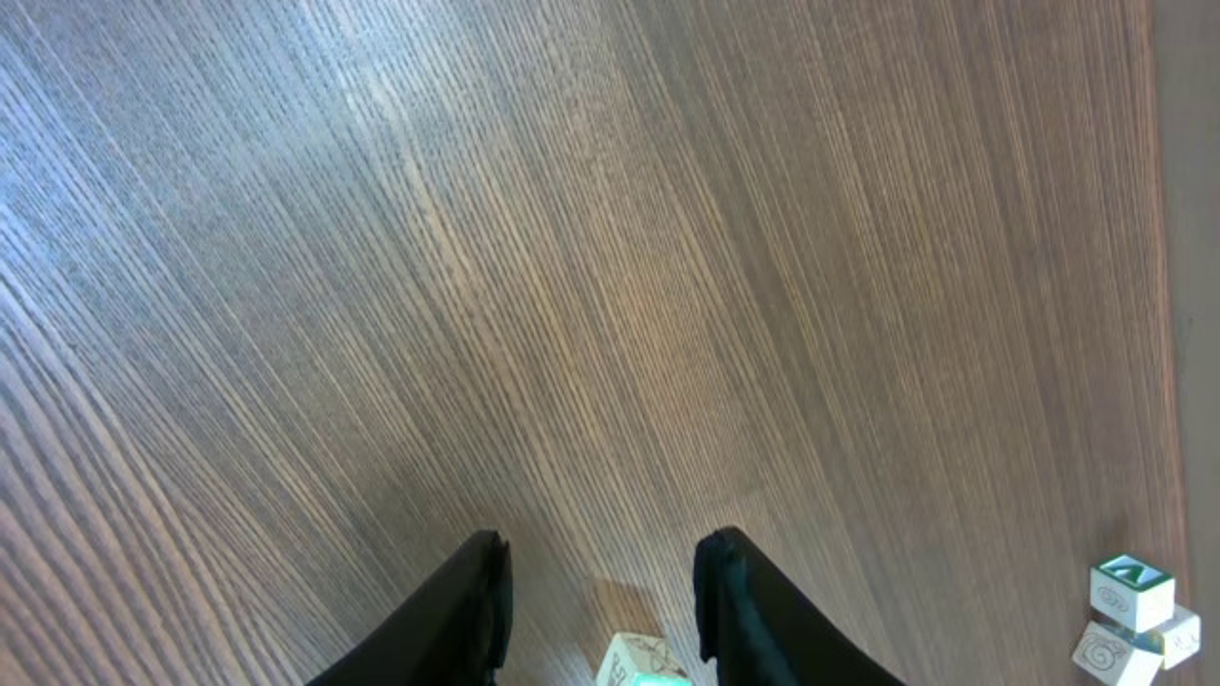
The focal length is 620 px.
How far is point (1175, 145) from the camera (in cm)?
33.7
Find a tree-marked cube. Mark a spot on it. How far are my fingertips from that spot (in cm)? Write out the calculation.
Where the fingertips would meet: pixel (605, 563), depth: about 9.5 cm
Tree-marked cube: pixel (1133, 587), depth: about 37.5 cm
Forward = object depth - fingertip depth = 37.5 - 9.5 = 28.0 cm
Right of the fingertips: about 32.1 cm
Down from the fingertips: about 11.6 cm
Distance = sqrt(forward^2 + right^2 + down^2) = sqrt(28.0^2 + 32.1^2 + 11.6^2) = 44.1 cm
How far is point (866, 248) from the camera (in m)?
0.296
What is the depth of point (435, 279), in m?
0.240
